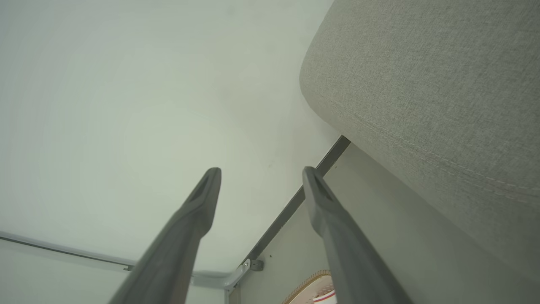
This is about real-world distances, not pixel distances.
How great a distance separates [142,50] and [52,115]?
0.30m

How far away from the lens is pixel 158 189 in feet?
2.21

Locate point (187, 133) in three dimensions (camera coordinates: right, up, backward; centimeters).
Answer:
(-23.8, 10.1, -59.0)

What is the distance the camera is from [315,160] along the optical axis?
0.72m

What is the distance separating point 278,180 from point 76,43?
643 millimetres

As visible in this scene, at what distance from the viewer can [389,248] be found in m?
0.48

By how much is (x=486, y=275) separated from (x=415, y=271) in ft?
0.39

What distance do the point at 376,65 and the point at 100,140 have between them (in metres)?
0.68

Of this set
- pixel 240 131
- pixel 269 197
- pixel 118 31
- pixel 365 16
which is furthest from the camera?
pixel 269 197

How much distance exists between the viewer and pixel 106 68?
46.7 centimetres

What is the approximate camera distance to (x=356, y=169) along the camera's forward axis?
0.65 meters

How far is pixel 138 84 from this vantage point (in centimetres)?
49.9

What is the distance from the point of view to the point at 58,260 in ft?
2.29

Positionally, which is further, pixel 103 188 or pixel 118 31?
pixel 103 188

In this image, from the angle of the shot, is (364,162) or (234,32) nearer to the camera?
(234,32)

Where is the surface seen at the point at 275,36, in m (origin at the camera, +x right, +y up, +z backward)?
(0.011, 0.320, -0.494)

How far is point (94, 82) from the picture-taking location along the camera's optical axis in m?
0.48

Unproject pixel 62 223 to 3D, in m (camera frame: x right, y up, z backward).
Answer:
(-0.722, -0.189, -0.676)

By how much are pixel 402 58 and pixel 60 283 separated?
1089mm

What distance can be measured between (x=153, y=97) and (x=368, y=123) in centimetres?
51.6

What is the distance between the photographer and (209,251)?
0.89 m

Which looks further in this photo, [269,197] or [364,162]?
[269,197]

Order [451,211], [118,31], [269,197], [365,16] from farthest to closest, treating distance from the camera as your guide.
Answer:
[269,197]
[118,31]
[365,16]
[451,211]
